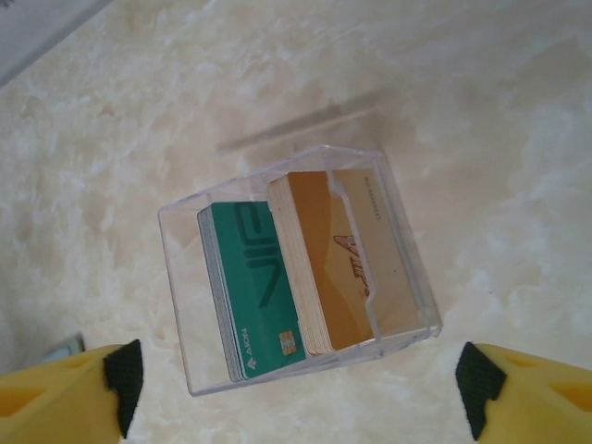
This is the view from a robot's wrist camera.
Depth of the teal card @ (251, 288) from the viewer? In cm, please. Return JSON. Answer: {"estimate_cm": 17.9}
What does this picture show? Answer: A clear open box holding a stack of green cards and a stack of orange-brown cards sits on a pale mottled surface, with yellow and black gripper fingers at the lower edges.
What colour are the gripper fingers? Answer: Yellow with black tips
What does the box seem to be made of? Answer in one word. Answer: Plastic
